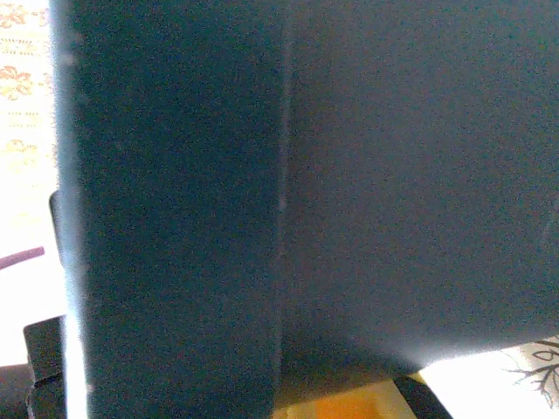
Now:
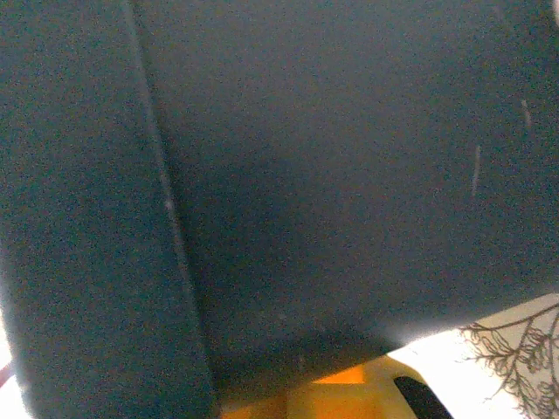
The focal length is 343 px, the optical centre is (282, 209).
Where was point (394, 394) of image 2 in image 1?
on the gripper
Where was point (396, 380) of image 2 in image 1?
on the gripper
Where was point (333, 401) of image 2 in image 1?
on the gripper
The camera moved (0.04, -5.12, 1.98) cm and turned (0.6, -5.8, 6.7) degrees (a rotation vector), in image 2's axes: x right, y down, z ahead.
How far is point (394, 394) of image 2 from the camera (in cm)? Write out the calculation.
Match in image 1: it moves with the camera, so can't triangulate
Depth ≈ 5.8 cm
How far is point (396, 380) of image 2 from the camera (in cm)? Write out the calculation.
Match in image 1: it moves with the camera, so can't triangulate
Depth ≈ 6.2 cm
